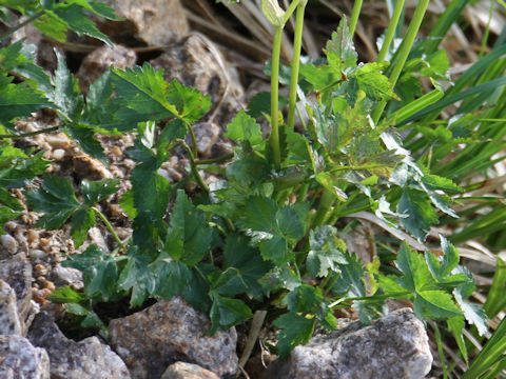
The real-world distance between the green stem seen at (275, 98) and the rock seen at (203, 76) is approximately 0.185 metres.
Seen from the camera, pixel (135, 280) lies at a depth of 0.627 metres.
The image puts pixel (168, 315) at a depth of 0.658 metres.
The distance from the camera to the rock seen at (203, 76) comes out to 0.823 metres.
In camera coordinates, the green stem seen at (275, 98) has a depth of 0.649 metres.
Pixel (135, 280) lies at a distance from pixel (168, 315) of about 0.043 metres.
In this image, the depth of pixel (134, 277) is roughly 0.627 metres.
